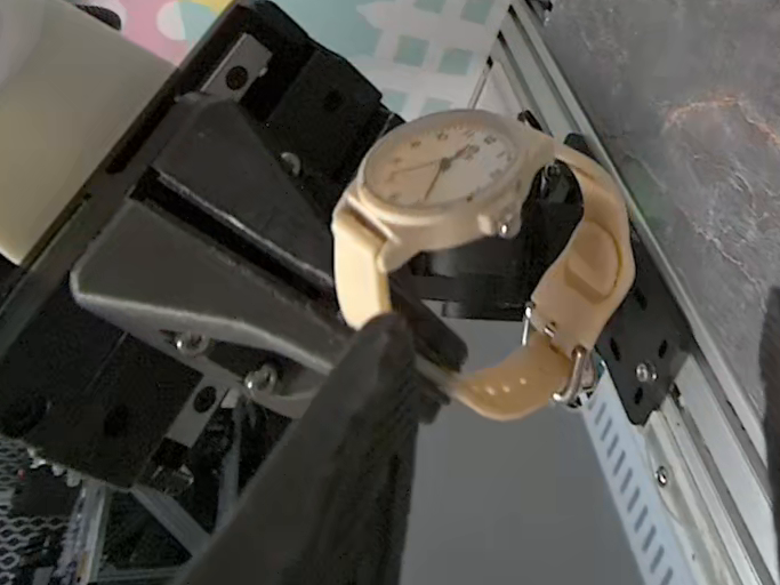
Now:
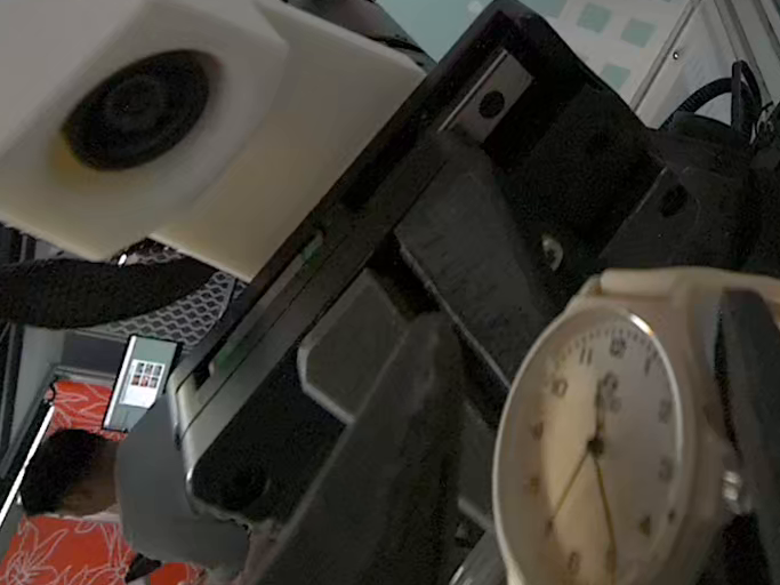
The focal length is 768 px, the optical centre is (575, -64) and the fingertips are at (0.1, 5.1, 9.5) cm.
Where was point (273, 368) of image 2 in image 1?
[47, 295]
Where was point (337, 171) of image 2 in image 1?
[100, 152]
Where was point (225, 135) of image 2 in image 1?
out of view
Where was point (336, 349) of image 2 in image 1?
[106, 259]
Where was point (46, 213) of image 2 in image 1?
out of view
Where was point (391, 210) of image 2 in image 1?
[149, 155]
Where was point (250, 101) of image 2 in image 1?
[15, 39]
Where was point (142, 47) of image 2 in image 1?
out of view
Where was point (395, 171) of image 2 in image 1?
[152, 135]
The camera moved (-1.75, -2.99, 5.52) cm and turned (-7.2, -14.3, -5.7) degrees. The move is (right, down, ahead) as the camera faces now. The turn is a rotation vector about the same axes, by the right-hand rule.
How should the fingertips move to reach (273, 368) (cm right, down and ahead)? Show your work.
In image 1: (47, 295)
Lens distortion: small
With the camera's turn undone = (47, 295) rotated by (7.2, 14.3, 5.7) degrees = (285, 112)
Parallax in y = 112 - 368 = -256 px
Pixels from centre = 112 - (-64) = 176 px
Depth = (focal length * move down - pixels from centre * move ahead) / parallax = (768 * (-2.99) - 176 * 5.52) / (-256) = (-2296.32 - 971.52) / (-256) = -3267.84 / (-256) = 12.8 cm
Right of the camera: about -5.0 cm
Down from the camera: about 6.7 cm
From the fingertips = (right, down, depth) - fingertips = (-5.0, 6.7, 12.8) - (0.1, 5.1, 9.5) = (-5.1, 1.6, 3.3) cm
Between the fingers? no
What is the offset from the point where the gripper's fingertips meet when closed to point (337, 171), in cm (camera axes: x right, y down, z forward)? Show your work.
In image 1: (100, 152)
Lens distortion: small
With the camera's turn undone = (100, 152) rotated by (7.2, 14.3, 5.7) degrees = (329, 0)
Parallax in y = 0 - 171 = -171 px
Pixels from centre = 0 - (-64) = 64 px
Depth = (focal length * move down - pixels from centre * move ahead) / parallax = (768 * (-2.99) - 64 * 5.52) / (-171) = (-2296.32 - 353.28) / (-171) = -2649.6 / (-171) = 15.5 cm
Right of the camera: about -4.8 cm
Down from the camera: about 4.4 cm
From the fingertips = (right, down, depth) - fingertips = (-4.8, 4.4, 15.5) - (0.1, 5.1, 9.5) = (-4.9, -0.7, 6.0) cm
Between the fingers? no
